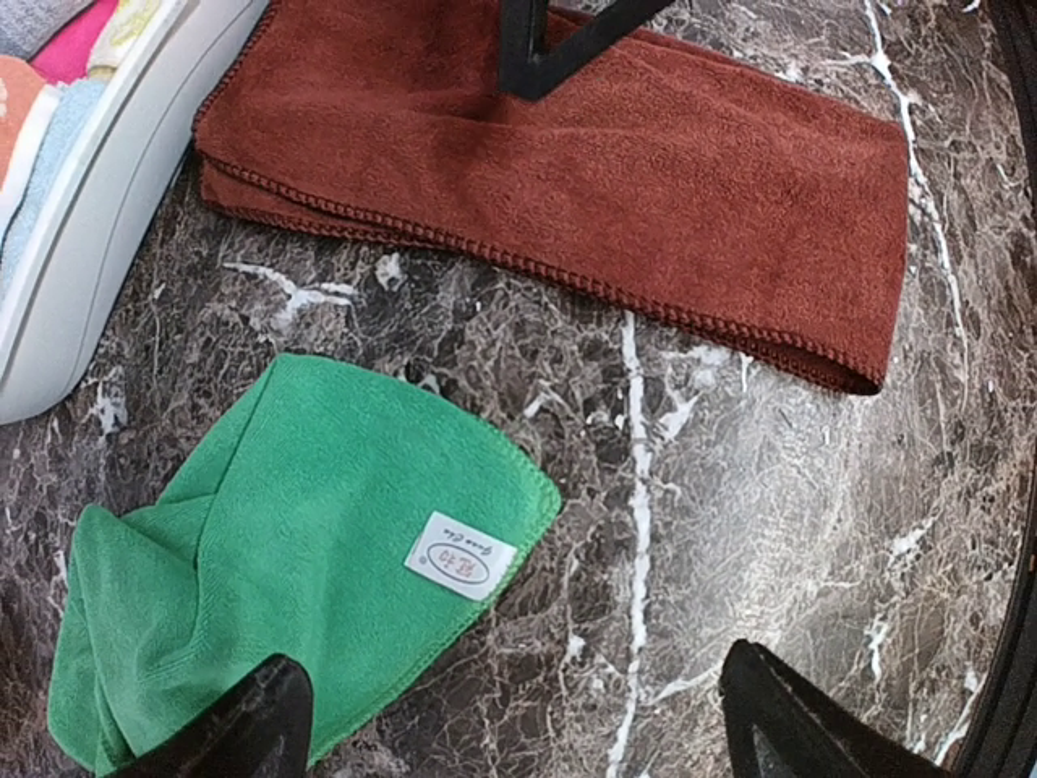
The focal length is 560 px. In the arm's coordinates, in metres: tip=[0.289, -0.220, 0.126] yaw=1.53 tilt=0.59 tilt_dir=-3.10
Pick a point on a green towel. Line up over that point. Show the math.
Green towel: at (310, 553)
Going straight down, the gripper lands at: (533, 581)
Offset right in the picture ≈ -0.085 m
Offset up in the picture ≈ 0.012 m
Picture right, in the arm's axes = (cos(yaw), sin(yaw)) = (cos(1.53), sin(1.53)) = (0.041, 0.999)
Picture up, in the arm's axes = (-sin(yaw), cos(yaw)) = (-0.999, 0.041)
Move = offset right * picture right + offset up * picture up = -0.085 * (0.041, 0.999) + 0.012 * (-0.999, 0.041) = (-0.015, -0.084) m
Goal = tip + move = (0.289, -0.220) + (-0.015, -0.084) = (0.274, -0.304) m
Distance to move = sqrt((-0.015)^2 + (-0.084)^2) = 0.085 m
Lined up already (within 0.02 m)? 0.085 >= 0.02, so no
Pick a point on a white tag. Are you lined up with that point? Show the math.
White tag: at (462, 556)
Going straight down, the gripper lands at: (533, 581)
Offset right in the picture ≈ -0.026 m
Offset up in the picture ≈ 0.011 m
Picture right, in the arm's axes = (cos(yaw), sin(yaw)) = (cos(1.53), sin(1.53)) = (0.041, 0.999)
Picture up, in the arm's axes = (-sin(yaw), cos(yaw)) = (-0.999, 0.041)
Move = offset right * picture right + offset up * picture up = -0.026 * (0.041, 0.999) + 0.011 * (-0.999, 0.041) = (-0.012, -0.026) m
Goal = tip + move = (0.289, -0.220) + (-0.012, -0.026) = (0.277, -0.246) m
Distance to move = sqrt((-0.012)^2 + (-0.026)^2) = 0.029 m
Lined up (within 0.02 m)? 0.029 >= 0.02, so no
